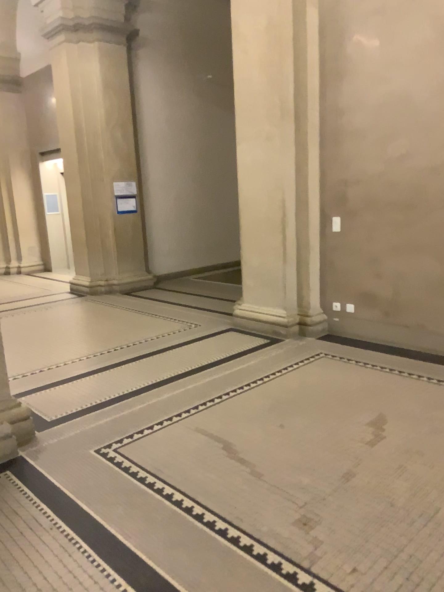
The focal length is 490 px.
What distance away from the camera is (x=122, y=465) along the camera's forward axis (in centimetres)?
279

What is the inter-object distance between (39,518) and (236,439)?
118cm

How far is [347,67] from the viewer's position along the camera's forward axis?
15.0 ft

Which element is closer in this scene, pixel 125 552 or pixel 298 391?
pixel 125 552

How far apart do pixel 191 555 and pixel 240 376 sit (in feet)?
6.70

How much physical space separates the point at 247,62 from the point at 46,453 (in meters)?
3.96

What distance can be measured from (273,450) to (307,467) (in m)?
0.25

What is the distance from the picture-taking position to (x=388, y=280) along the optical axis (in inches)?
184

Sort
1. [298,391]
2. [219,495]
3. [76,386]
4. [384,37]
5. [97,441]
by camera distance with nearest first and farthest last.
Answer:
[219,495] → [97,441] → [298,391] → [76,386] → [384,37]

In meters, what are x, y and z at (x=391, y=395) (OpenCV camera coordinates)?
(1.24, 0.77, 3.54)

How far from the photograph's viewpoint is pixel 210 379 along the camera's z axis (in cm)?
402

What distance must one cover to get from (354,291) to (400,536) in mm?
3108

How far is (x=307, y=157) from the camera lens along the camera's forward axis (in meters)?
4.85

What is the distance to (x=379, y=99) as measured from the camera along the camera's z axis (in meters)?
4.41

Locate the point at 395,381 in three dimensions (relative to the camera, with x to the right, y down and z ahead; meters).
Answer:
(1.36, 0.72, 3.81)

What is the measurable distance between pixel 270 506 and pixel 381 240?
3031 mm

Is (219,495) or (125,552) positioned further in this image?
(219,495)

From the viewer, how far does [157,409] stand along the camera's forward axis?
138 inches

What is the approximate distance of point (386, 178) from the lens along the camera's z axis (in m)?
4.49

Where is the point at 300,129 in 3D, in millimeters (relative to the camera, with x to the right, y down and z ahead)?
(794, -1595, 4852)

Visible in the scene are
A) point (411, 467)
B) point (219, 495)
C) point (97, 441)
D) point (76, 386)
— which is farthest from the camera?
point (76, 386)

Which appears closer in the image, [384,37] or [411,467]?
[411,467]

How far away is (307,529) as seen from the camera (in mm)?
2182
